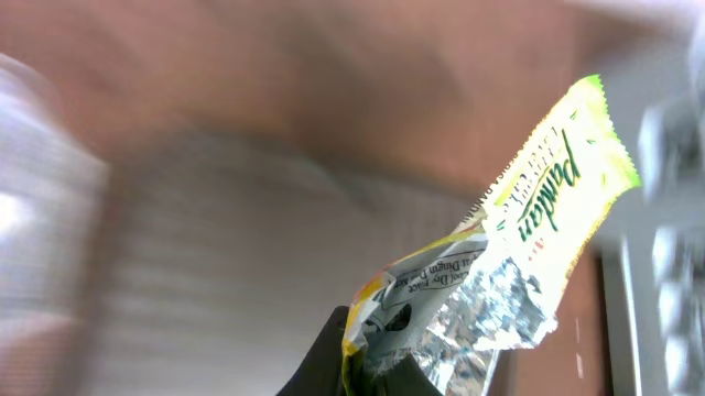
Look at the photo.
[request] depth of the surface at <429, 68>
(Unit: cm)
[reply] about 30.8 cm
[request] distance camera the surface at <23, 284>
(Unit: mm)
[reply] about 201 mm
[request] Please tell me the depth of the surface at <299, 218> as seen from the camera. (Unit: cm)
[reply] about 25.4 cm
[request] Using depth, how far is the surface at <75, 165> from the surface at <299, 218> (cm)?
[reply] about 14.1 cm
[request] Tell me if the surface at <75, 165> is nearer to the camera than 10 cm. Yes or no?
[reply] no
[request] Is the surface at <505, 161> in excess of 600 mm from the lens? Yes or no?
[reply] no
